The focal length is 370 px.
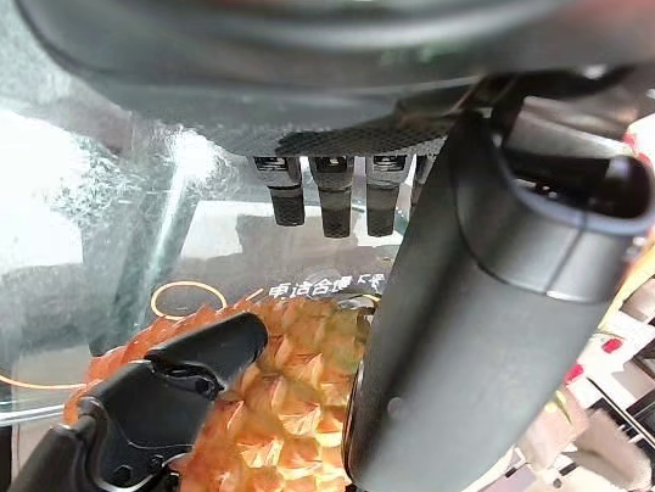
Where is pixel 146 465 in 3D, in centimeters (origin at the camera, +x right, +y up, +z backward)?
(-5.0, -6.2, -10.6)

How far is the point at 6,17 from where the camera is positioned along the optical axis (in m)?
0.19

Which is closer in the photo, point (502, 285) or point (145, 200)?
point (502, 285)

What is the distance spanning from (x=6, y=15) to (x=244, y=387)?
20.5 centimetres

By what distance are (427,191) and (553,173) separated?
0.062ft

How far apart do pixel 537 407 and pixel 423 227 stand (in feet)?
0.12

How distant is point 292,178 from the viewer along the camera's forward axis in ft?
0.49

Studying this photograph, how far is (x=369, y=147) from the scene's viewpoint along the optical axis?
0.09m

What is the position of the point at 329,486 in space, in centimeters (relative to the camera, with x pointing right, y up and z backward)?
(0.1, -8.9, -13.4)

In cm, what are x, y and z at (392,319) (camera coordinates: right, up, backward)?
(1.2, -1.4, -6.8)

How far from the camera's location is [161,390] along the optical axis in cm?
11.6

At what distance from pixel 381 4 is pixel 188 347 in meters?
0.12

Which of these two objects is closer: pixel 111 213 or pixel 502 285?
pixel 502 285

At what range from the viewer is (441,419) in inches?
2.63

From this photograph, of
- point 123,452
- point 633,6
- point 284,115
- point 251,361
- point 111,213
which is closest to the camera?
point 633,6

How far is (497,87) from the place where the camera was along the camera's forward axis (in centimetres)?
5.3

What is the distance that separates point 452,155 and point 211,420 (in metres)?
0.12

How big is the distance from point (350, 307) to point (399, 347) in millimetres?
109

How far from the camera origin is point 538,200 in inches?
1.79

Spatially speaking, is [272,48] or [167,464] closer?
[272,48]

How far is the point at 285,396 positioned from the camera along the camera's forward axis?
0.450 feet

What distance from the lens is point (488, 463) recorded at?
7.2 cm

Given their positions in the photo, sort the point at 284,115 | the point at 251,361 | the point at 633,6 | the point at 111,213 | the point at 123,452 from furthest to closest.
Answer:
the point at 111,213 > the point at 251,361 > the point at 123,452 > the point at 284,115 > the point at 633,6
